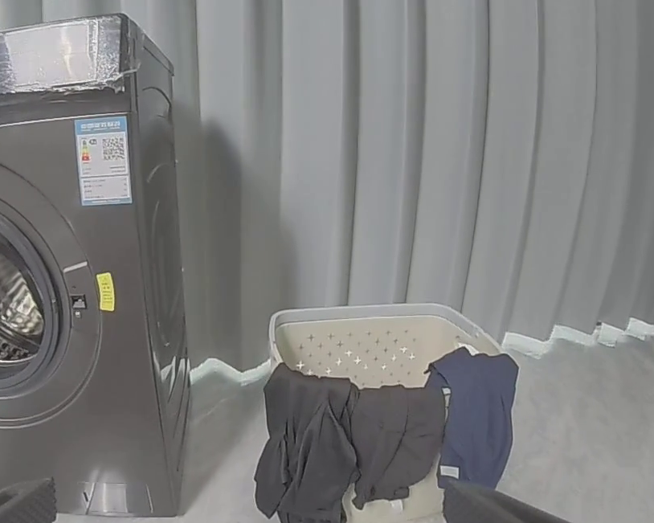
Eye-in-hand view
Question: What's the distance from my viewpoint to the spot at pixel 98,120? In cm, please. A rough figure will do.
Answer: 45 cm

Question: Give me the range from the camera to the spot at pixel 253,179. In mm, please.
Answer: 1035 mm

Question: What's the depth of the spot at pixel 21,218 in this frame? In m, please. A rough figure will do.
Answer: 0.47 m

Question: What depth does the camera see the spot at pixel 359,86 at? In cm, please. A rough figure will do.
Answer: 109 cm

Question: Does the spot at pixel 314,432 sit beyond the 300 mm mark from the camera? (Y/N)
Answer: Y

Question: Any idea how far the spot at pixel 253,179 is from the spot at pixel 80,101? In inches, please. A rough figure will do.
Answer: 24 in

